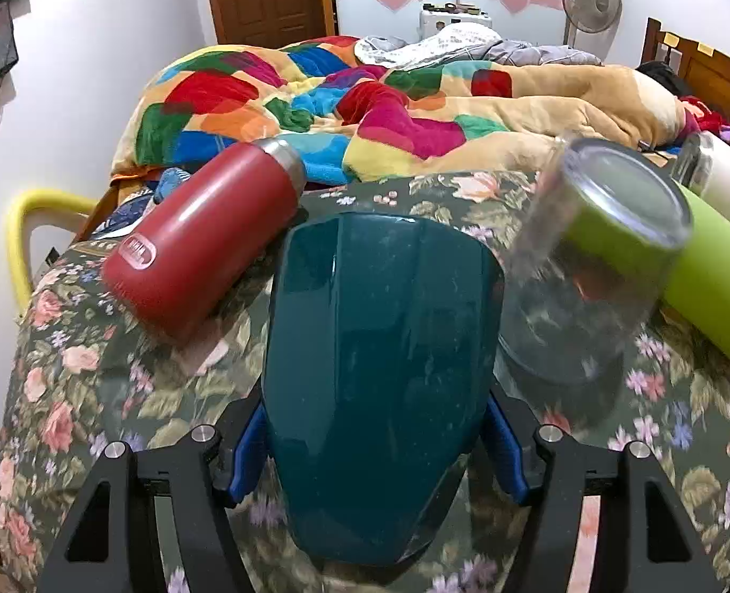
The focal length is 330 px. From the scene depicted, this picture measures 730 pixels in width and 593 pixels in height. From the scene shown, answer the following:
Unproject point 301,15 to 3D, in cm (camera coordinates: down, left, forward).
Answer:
(-197.8, 47.8, 165.2)

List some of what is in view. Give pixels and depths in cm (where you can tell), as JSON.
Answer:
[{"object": "clear glass", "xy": [595, 273]}, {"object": "dark teal faceted cup", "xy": [377, 368], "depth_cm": 7.0}, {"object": "red bottle", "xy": [201, 240], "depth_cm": 13.2}, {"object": "floral table cloth", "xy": [110, 398], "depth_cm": 15.8}]

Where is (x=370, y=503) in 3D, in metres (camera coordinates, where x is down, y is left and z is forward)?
(0.052, -0.001, 0.070)

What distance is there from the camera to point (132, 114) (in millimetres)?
477

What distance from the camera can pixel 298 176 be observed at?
17.0 cm

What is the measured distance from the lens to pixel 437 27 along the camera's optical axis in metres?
1.15

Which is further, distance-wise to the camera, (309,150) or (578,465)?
(309,150)

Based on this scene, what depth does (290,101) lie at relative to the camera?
21.33 inches

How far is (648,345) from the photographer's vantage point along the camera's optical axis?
11.9cm

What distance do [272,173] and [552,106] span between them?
511mm

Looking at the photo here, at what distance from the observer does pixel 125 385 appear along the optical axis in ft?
0.53

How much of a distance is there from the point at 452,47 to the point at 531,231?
777mm

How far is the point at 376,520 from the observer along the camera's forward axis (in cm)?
7.0

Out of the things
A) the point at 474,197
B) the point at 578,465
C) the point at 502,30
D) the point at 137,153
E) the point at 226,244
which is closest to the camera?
the point at 578,465

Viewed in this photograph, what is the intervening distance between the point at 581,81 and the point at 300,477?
2.263 ft

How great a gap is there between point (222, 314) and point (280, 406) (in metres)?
0.10

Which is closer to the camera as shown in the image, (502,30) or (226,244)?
(226,244)

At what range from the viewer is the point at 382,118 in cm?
38.4
